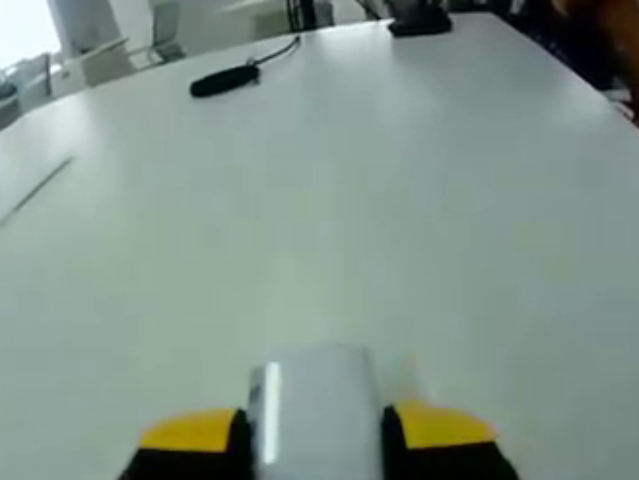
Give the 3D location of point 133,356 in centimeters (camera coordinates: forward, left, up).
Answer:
(16.8, 8.4, -5.4)

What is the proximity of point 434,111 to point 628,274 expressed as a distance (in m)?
0.204

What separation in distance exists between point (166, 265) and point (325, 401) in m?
0.151

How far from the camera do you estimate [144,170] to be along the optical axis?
33.4cm

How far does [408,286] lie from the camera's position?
0.170 meters

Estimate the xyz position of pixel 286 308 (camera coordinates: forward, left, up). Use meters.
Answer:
(0.176, 0.014, -0.029)

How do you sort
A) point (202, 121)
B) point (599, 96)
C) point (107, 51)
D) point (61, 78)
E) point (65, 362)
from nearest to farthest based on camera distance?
point (65, 362), point (599, 96), point (202, 121), point (61, 78), point (107, 51)

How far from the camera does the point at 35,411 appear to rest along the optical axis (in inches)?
5.81

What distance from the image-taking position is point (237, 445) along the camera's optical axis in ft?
0.283

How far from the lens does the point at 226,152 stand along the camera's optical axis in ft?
1.052

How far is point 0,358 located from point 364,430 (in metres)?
0.216

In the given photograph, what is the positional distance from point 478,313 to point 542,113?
0.661ft

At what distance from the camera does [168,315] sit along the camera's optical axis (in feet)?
0.609

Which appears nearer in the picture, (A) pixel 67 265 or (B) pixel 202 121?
(A) pixel 67 265

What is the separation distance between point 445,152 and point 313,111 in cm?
14.4

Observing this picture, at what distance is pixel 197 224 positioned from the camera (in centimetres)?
24.4

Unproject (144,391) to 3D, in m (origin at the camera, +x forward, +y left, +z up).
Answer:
(0.152, 0.072, -0.064)

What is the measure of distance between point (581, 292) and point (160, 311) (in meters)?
0.192

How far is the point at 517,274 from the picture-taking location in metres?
0.160

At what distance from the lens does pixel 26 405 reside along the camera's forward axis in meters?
0.151

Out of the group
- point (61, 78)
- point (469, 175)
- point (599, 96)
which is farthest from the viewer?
point (61, 78)

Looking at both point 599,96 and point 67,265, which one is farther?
point 599,96

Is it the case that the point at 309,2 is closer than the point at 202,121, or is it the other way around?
the point at 202,121
